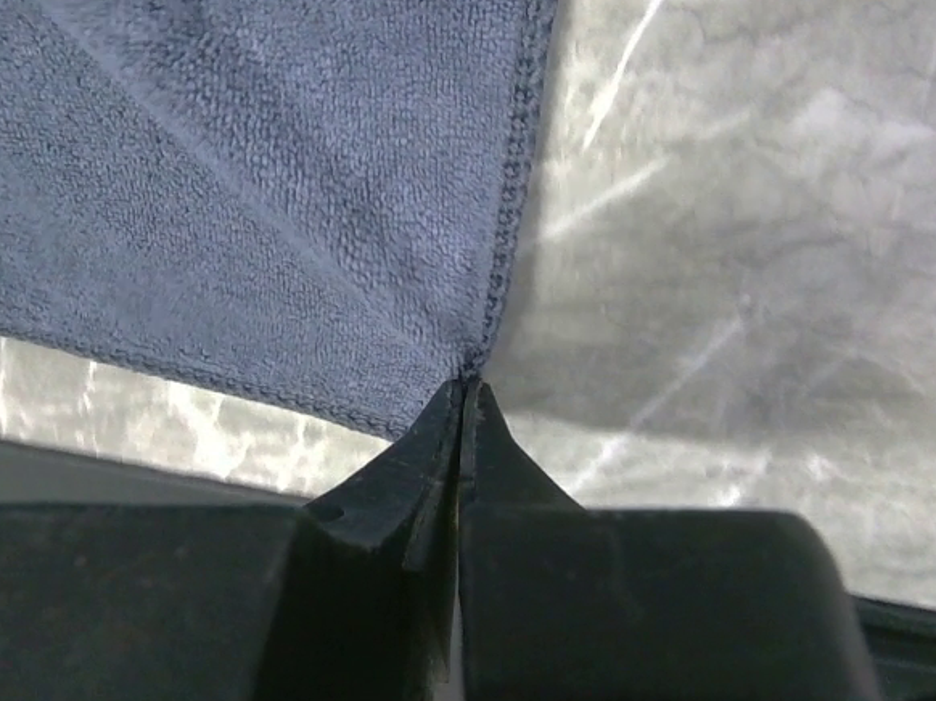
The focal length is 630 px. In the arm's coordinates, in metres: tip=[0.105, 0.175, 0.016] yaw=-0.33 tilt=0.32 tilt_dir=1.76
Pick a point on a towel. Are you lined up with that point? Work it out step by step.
Towel: at (248, 150)
Going straight down, the gripper lands at: (472, 379)
Gap right in the picture ≈ -0.046 m
Gap up in the picture ≈ 0.055 m
Picture right, in the arm's axes = (cos(yaw), sin(yaw)) = (cos(-0.33), sin(-0.33)) = (0.946, -0.324)
Picture up, in the arm's axes = (-sin(yaw), cos(yaw)) = (0.324, 0.946)
Move = gap right × picture right + gap up × picture up = -0.046 × (0.946, -0.324) + 0.055 × (0.324, 0.946) = (-0.026, 0.067) m
New position = tip + move = (0.105, 0.175) + (-0.026, 0.067) = (0.079, 0.242) m
Distance to move = √((-0.026)² + 0.067²) = 0.072 m
Lined up (within 0.02 m)? 0.072 ≥ 0.02, so no
